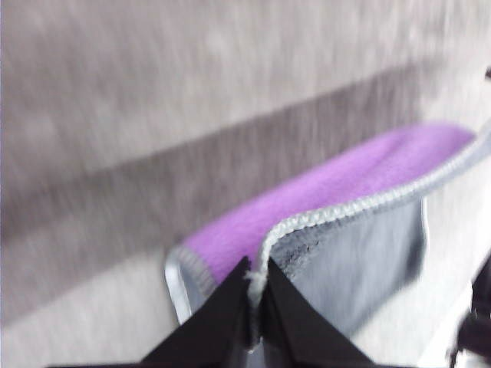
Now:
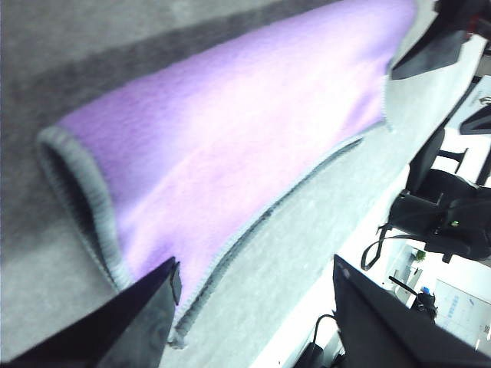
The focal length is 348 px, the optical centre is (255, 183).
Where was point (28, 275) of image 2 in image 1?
out of view
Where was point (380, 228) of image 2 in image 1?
[449, 354]
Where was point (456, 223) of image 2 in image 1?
out of view
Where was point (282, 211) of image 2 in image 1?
hidden
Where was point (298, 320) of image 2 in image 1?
out of view
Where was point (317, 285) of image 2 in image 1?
out of view
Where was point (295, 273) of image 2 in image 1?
out of view
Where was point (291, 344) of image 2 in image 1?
out of view
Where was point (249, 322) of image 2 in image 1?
out of view
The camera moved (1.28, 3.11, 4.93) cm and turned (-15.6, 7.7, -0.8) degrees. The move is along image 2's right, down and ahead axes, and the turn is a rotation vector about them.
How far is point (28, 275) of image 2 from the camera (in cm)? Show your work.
In image 1: out of view, so can't triangulate
Depth ≈ 11.7 cm
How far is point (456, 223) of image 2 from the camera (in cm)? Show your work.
In image 1: out of view, so can't triangulate
Depth ≈ 49.4 cm
